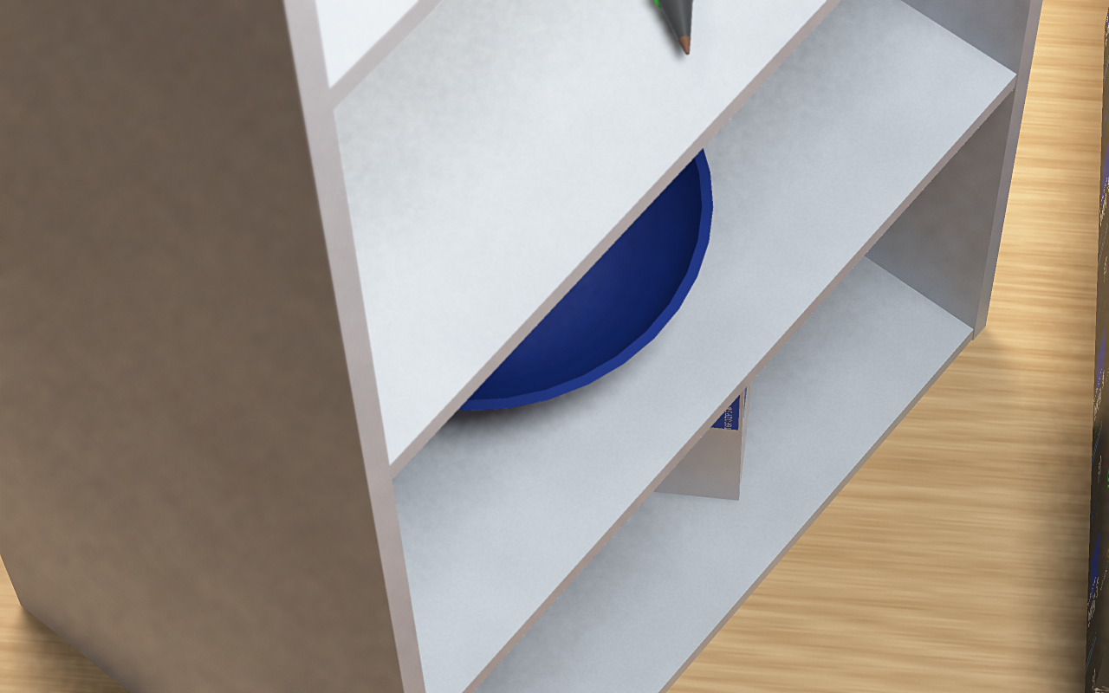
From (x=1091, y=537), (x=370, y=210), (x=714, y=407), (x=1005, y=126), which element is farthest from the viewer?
(x=1091, y=537)

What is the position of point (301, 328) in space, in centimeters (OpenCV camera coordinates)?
(-5.1, -0.4, 66.6)

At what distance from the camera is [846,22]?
37.23 inches

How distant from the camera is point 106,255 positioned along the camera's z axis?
2.356ft

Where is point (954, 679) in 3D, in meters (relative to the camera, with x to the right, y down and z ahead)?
(0.122, 0.102, 1.014)

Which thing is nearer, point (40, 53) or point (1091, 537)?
point (40, 53)

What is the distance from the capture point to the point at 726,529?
1.033 meters

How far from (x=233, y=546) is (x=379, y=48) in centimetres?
25.2

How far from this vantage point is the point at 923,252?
1.050 m

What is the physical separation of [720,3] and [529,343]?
152mm

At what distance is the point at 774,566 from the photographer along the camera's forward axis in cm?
103.3

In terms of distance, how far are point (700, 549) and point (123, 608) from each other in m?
0.189

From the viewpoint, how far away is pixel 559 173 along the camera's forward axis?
750mm

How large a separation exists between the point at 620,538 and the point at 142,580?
0.602ft

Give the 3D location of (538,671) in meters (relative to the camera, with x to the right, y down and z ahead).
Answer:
(-0.005, 0.099, 1.012)

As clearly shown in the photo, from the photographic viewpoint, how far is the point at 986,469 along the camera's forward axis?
1049 mm

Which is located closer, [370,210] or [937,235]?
[370,210]

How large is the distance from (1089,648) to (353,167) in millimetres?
353

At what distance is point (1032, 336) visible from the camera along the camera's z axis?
3.515 feet

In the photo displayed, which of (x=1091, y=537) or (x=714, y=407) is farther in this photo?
(x=1091, y=537)

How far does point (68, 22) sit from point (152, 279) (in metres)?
0.092

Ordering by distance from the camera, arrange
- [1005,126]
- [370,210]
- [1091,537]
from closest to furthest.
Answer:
1. [370,210]
2. [1005,126]
3. [1091,537]

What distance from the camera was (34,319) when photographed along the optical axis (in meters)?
0.792
